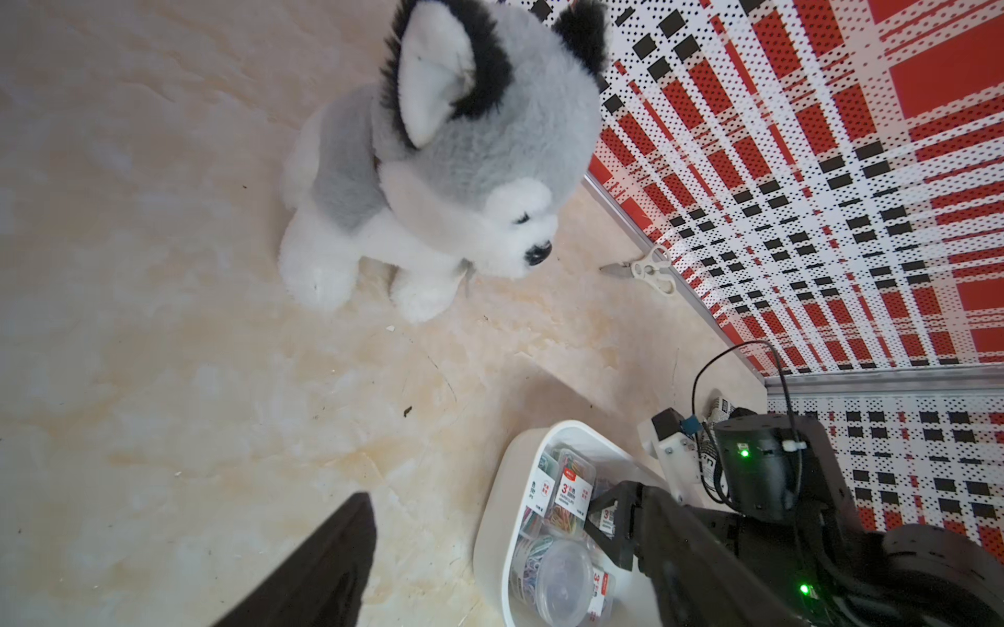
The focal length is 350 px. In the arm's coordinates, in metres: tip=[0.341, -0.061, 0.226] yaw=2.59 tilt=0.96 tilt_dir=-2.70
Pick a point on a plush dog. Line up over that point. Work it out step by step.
Plush dog: at (437, 166)
Going straight down, the gripper lands at: (326, 454)
Offset right in the picture ≈ -0.011 m, ignoring height (the point only appears right of the landing spot because of the viewpoint)
Offset up in the picture ≈ 0.115 m
Picture right, in the arm's axes = (cos(yaw), sin(yaw)) = (cos(2.59), sin(2.59)) = (-0.852, 0.524)
Picture up, in the arm's axes = (-sin(yaw), cos(yaw)) = (-0.524, -0.852)
Move = offset right * picture right + offset up * picture up = -0.011 * (-0.852, 0.524) + 0.115 * (-0.524, -0.852) = (-0.051, -0.104) m
Target = tip + move = (0.341, -0.061) + (-0.051, -0.104) = (0.290, -0.165) m
Length of the move = sqrt((-0.051)^2 + (-0.104)^2) = 0.116 m
Lined up before moving (within 0.02 m)? 0.116 >= 0.02, so no
